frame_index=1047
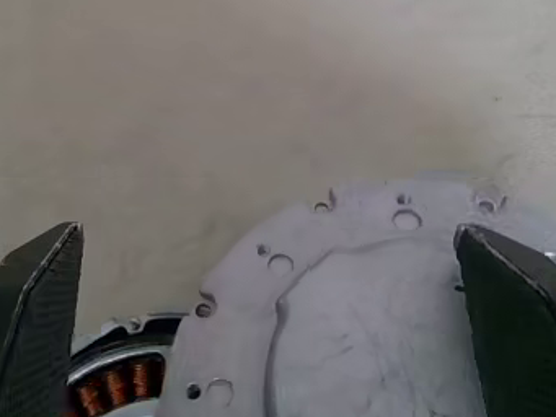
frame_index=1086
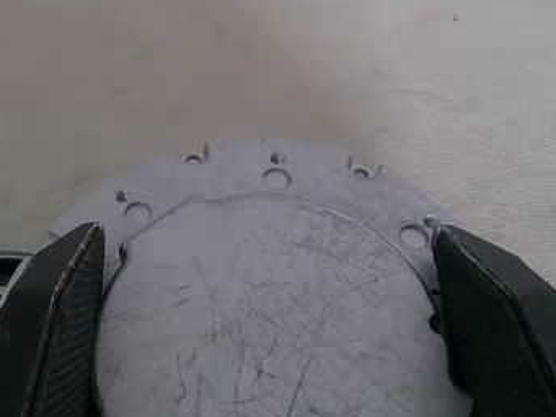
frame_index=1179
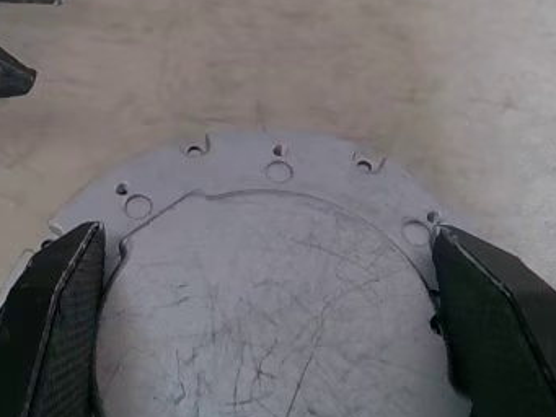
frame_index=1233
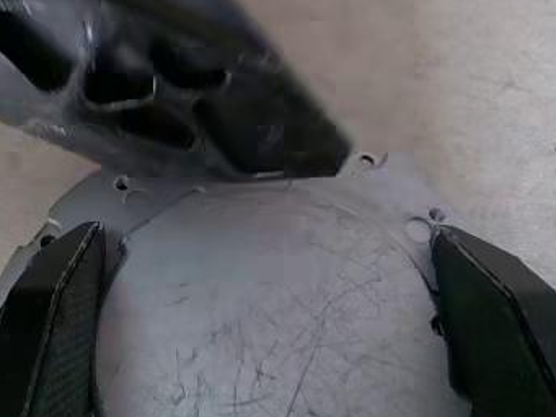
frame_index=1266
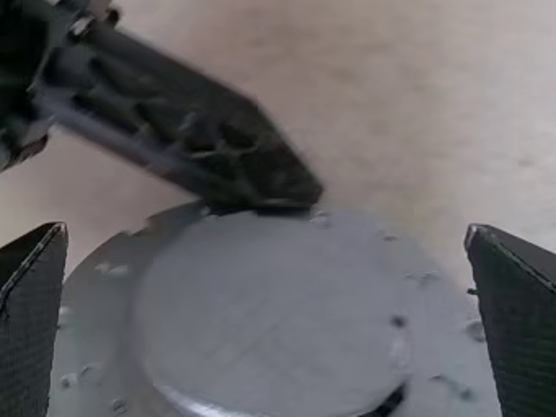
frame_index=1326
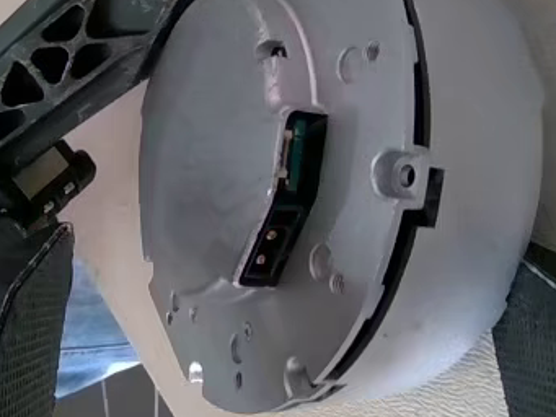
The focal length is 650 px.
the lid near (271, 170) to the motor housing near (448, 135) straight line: 24 millimetres.
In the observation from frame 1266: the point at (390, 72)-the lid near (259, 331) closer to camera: The lid near (259, 331).
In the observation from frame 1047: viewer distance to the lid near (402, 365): 99 millimetres.
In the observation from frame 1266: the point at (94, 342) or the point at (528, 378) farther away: The point at (94, 342).
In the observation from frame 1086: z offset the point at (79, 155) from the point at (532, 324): 66 millimetres.
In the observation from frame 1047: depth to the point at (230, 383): 101 millimetres.
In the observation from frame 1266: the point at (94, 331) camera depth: 124 millimetres.
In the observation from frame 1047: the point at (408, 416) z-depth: 95 millimetres.
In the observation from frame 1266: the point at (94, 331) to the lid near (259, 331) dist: 32 millimetres.
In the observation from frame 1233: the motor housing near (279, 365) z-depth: 93 millimetres.
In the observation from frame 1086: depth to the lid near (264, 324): 97 millimetres.
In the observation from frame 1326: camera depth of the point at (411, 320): 83 millimetres.
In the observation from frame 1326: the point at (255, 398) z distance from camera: 96 millimetres.
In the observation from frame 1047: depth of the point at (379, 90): 171 millimetres.
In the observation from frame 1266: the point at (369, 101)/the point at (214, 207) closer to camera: The point at (214, 207).
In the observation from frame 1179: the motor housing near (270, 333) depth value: 97 millimetres.
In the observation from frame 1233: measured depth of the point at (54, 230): 103 millimetres.
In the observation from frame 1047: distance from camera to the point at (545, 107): 159 millimetres.
